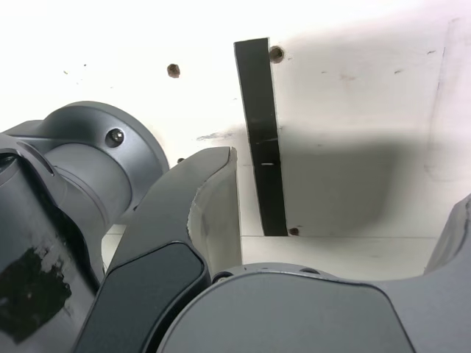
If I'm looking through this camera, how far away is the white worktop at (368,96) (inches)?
In this image, the depth of the white worktop at (368,96) is roughly 6.6 in.
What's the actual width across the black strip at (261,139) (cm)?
A grasp on the black strip at (261,139) requires a jaw opening of about 2.0 cm.
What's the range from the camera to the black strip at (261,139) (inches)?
The black strip at (261,139) sits 7.7 in from the camera.
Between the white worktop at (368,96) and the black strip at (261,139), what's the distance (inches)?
Taking depth into account, the white worktop at (368,96) and the black strip at (261,139) are 2.7 in apart.
